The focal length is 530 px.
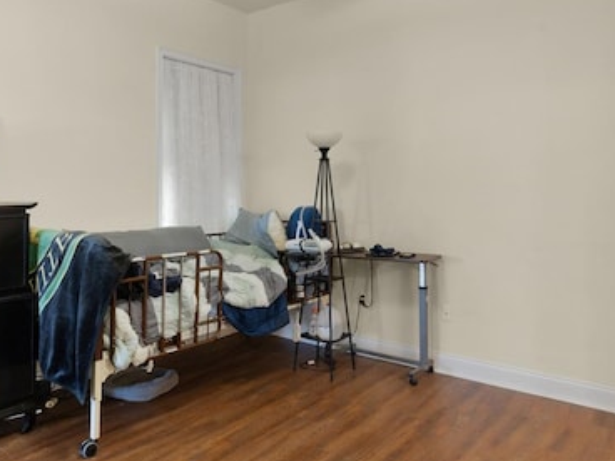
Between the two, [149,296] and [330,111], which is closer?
[149,296]

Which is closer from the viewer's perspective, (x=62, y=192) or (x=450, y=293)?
(x=62, y=192)

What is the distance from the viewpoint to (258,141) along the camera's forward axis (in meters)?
4.40

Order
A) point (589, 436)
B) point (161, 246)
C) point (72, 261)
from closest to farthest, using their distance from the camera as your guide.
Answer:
point (72, 261), point (589, 436), point (161, 246)

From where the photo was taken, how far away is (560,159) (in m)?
3.20

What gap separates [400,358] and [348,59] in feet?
7.09

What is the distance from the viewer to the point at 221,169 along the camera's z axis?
4230mm

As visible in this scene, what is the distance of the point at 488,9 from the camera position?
337 cm

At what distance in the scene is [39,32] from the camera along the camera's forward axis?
287 centimetres

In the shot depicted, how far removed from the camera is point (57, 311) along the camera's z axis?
92.3 inches

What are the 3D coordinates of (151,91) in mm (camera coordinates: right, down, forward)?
(-1101, -980, 3581)

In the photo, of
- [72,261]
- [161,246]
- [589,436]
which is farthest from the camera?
[161,246]

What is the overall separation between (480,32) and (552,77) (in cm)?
52

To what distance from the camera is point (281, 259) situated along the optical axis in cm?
359

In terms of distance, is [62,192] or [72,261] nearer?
[72,261]

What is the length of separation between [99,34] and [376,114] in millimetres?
1956

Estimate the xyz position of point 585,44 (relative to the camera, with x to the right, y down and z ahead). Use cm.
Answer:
(153, -104, 309)

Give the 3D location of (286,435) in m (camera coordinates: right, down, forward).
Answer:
(-0.11, 0.98, 2.61)

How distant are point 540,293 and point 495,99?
1192 millimetres

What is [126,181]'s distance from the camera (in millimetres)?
3445

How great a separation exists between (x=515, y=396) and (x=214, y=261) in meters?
1.91

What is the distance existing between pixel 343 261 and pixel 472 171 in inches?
44.5

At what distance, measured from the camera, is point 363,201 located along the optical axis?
3.90 metres
